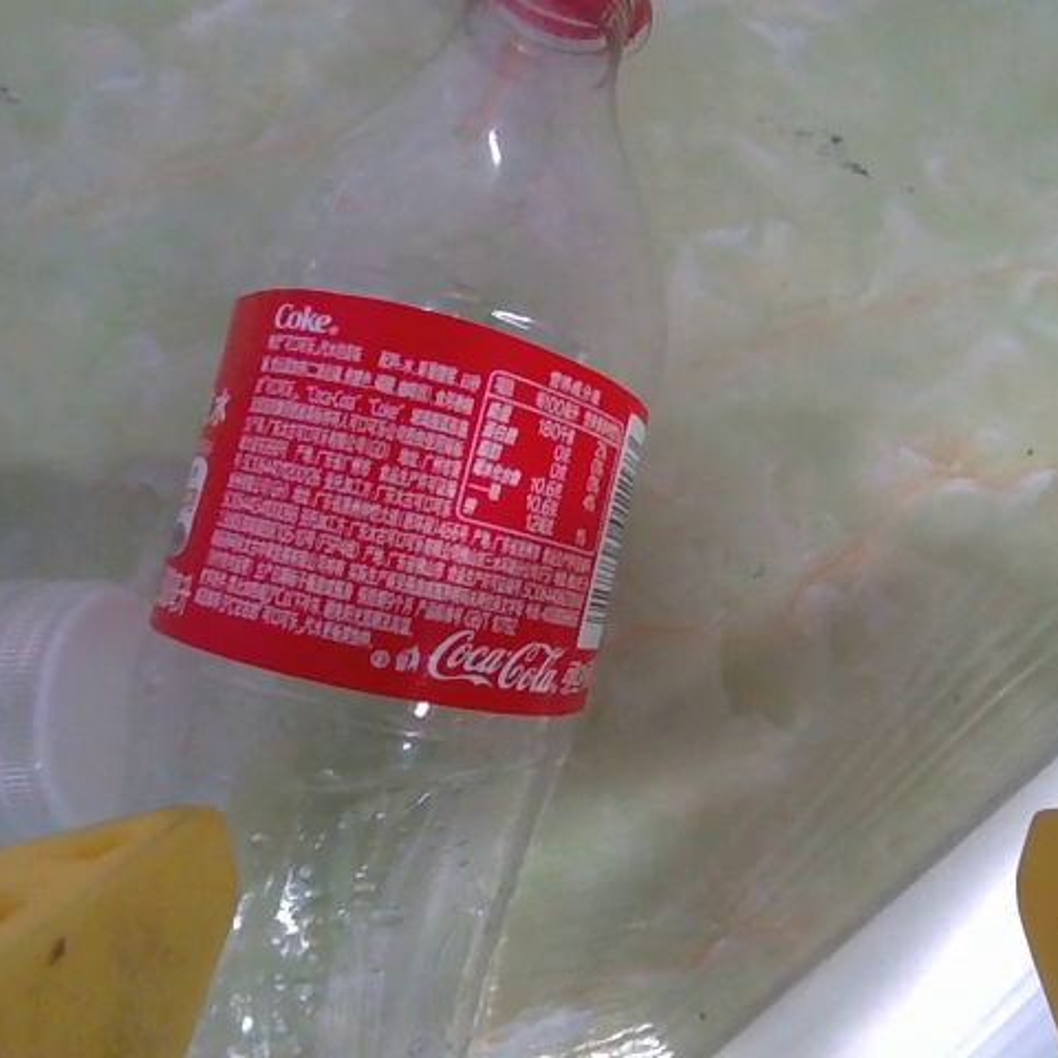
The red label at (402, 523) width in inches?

2.2 inches or so.

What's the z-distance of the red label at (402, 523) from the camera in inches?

Somewhere near 4.0 inches.

